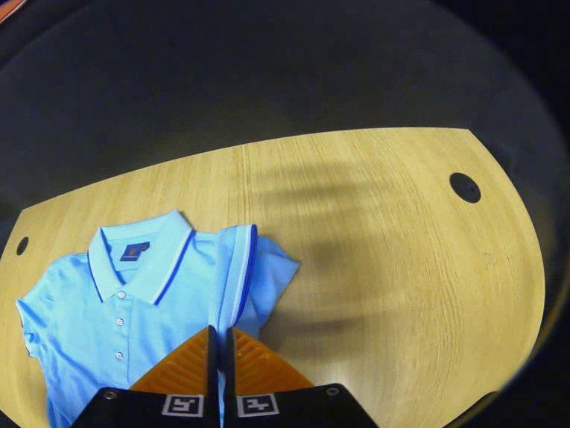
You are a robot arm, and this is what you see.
Query: Which is at a greater distance from the camera, the spot at pixel (385, 221) or the spot at pixel (138, 192)?
Result: It would be the spot at pixel (138, 192).
Query: Let me know the depth of the spot at pixel (206, 348).
Result: The depth is 10.1 cm.
Query: Find the depth of the spot at pixel (117, 277).
Result: About 22.3 cm from the camera.
Query: Is it the spot at pixel (264, 133) or the spot at pixel (328, 277) that's farther from the camera?
Result: That's the spot at pixel (264, 133).
Query: How far off is the spot at pixel (138, 192) from the spot at pixel (385, 221)?
Result: Just about 34.1 cm.
